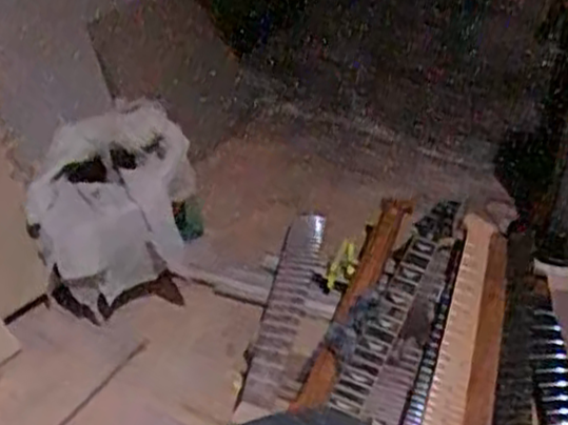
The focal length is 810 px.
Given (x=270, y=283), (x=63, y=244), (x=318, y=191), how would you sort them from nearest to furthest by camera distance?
1. (x=63, y=244)
2. (x=270, y=283)
3. (x=318, y=191)

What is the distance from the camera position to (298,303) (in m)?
1.378

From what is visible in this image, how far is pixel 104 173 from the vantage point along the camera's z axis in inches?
51.12

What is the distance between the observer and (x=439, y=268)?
132.0 cm

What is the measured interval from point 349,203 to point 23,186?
22.82 inches

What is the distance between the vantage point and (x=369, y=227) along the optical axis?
1.438 metres

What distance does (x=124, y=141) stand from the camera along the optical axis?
1304 mm

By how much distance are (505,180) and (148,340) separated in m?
0.781

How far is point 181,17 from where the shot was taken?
172.8cm

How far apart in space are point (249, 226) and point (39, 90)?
0.542 meters

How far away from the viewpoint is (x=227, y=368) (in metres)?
1.288

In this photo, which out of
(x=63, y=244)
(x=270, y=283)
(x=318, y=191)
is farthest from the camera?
(x=318, y=191)

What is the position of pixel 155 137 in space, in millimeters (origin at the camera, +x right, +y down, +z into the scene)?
(-205, -120, 1294)

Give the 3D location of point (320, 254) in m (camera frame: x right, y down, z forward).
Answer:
(0.068, 0.076, 1.477)

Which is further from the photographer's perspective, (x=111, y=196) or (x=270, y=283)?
(x=270, y=283)

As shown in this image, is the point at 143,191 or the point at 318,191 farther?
the point at 318,191

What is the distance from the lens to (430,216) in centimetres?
146.4

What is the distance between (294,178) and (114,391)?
560 mm

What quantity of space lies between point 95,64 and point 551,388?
873 millimetres

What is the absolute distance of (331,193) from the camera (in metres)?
1.575

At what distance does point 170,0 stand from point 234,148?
0.348 metres

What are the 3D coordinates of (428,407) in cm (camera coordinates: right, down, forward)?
(20.3, 27.5, 112.6)

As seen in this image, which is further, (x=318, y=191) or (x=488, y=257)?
(x=318, y=191)
